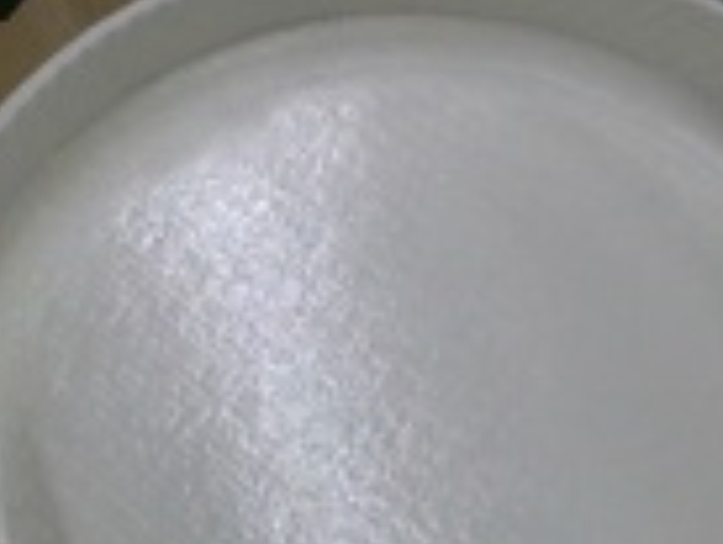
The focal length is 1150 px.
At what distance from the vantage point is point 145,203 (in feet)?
0.283

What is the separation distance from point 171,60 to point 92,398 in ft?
0.094

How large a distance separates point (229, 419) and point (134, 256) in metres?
0.015

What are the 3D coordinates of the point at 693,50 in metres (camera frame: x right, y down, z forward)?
(0.026, -0.017, 0.091)

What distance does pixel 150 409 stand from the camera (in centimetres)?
7.8

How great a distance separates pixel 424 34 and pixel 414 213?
0.055 feet

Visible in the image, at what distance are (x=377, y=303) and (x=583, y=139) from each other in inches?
0.86

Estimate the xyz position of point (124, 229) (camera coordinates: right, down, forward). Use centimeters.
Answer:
(-1.8, -0.3, 8.5)

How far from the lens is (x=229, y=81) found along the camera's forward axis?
92 millimetres

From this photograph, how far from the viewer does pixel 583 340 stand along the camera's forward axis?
84mm

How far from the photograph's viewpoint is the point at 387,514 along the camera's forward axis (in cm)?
7.6

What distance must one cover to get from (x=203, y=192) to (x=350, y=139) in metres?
0.012

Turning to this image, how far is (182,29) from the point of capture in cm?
8.9

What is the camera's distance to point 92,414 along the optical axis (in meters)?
0.078

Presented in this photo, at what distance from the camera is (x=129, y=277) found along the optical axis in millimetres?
83

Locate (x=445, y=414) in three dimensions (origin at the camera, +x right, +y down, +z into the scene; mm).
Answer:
(6, 10, 80)

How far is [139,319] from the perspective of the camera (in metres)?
0.082
